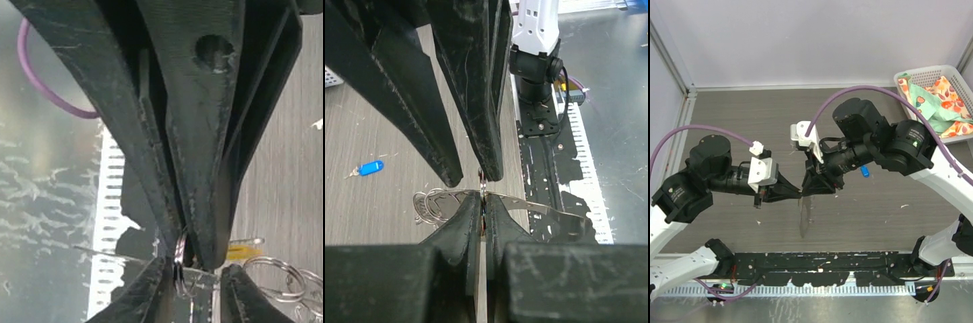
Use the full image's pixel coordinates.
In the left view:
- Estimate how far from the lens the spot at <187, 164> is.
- It's roughly 12.6 centimetres from the lens.
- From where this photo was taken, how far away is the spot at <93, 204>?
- It's about 54.2 centimetres away.
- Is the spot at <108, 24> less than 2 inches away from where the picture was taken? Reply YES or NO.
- NO
